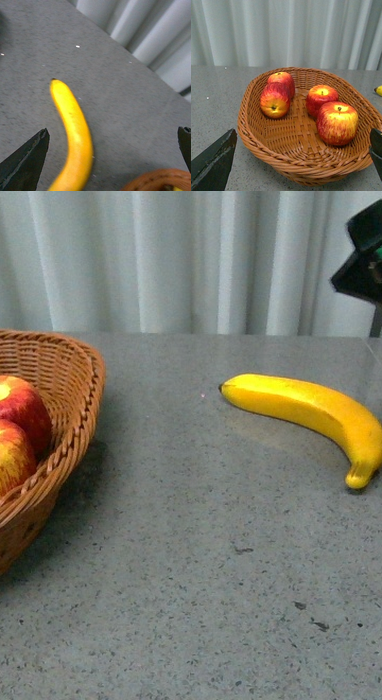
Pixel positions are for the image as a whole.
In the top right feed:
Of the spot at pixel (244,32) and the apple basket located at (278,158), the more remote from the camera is the spot at pixel (244,32).
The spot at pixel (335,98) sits 309 millimetres from the camera.
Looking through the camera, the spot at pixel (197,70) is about 630 millimetres away.
